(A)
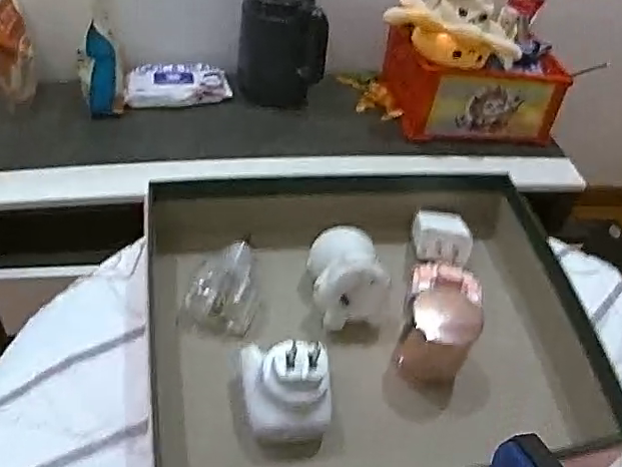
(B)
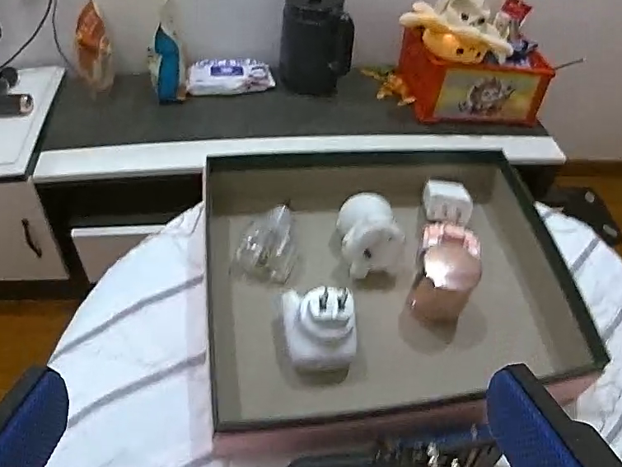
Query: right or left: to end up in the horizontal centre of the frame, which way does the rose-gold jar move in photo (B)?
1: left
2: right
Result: 1
